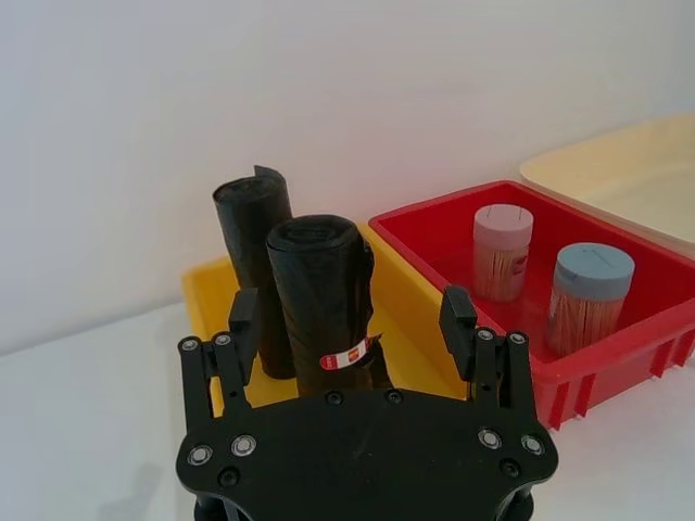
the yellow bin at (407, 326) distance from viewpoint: 37.7 cm
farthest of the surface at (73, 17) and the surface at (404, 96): The surface at (404, 96)
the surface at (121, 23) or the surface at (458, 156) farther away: The surface at (458, 156)
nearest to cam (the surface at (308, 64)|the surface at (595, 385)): The surface at (595, 385)
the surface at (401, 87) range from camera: 45.8 cm
